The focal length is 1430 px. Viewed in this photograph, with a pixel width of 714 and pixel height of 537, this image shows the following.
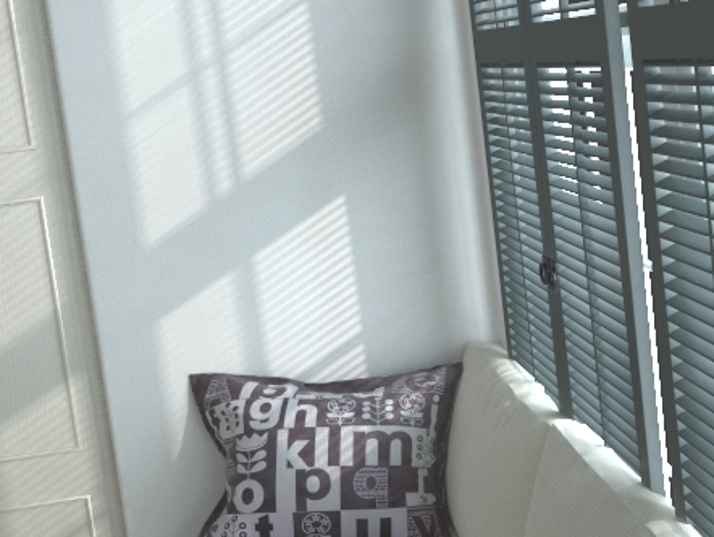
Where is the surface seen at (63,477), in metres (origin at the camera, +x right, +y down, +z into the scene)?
(-0.59, 0.42, 2.87)

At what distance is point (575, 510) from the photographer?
1.94m

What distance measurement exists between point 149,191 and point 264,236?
0.79 feet

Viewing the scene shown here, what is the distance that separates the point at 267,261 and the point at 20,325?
0.50 m

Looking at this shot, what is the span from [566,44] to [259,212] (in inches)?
38.4

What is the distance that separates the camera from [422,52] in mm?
2802

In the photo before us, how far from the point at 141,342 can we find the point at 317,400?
37 cm

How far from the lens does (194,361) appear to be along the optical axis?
2.83 meters

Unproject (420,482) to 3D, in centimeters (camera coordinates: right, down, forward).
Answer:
(12, 40, 271)

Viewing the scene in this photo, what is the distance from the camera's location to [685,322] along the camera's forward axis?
165 centimetres

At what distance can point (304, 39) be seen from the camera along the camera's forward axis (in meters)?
2.77

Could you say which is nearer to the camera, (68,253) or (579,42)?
(579,42)

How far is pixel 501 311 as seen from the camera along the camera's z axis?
2853 mm

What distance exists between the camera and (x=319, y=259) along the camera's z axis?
9.30 ft

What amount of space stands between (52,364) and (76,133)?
0.46 m

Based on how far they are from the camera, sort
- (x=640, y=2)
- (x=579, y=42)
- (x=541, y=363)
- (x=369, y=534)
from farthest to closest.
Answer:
(x=369, y=534) > (x=541, y=363) > (x=579, y=42) > (x=640, y=2)

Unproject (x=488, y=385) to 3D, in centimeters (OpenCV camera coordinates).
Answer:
(24, 21, 261)

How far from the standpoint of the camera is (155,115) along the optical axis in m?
2.76

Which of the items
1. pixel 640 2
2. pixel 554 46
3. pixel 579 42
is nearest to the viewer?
pixel 640 2

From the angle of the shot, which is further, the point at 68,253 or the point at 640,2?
the point at 68,253

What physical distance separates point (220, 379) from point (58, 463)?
0.37 metres

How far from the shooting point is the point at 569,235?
7.09ft

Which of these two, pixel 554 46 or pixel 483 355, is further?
pixel 483 355
